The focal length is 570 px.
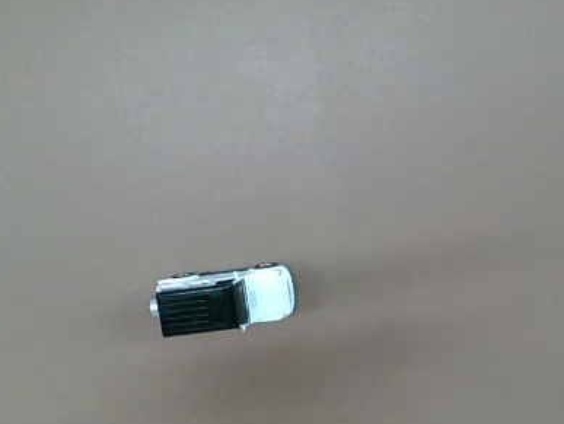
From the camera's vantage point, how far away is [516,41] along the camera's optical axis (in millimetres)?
520

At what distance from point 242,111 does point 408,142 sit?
0.512 ft

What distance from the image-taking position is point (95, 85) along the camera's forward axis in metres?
0.530

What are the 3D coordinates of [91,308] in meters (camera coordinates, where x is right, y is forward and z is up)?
(-0.187, 0.550, -0.095)

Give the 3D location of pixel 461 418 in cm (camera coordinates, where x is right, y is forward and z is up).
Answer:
(18.3, 55.3, -21.1)

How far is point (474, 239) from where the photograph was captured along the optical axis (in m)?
0.537

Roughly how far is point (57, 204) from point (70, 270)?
64 mm

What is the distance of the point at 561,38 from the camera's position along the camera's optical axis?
1.704 ft

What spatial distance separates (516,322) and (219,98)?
14.11 inches

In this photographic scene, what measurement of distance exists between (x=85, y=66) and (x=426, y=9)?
31.1 cm

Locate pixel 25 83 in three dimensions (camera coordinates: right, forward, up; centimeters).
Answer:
(-23.4, 53.1, 11.6)

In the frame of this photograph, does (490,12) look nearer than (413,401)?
Yes

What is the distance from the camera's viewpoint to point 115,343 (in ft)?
1.814

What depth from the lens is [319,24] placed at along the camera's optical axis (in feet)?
1.713

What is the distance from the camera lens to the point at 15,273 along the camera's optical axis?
54.8 centimetres

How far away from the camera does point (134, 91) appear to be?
0.530 m

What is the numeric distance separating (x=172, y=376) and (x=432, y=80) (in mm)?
377

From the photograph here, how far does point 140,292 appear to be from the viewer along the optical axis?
1.798 ft

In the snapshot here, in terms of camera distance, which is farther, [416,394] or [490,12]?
[416,394]

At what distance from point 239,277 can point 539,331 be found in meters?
0.301
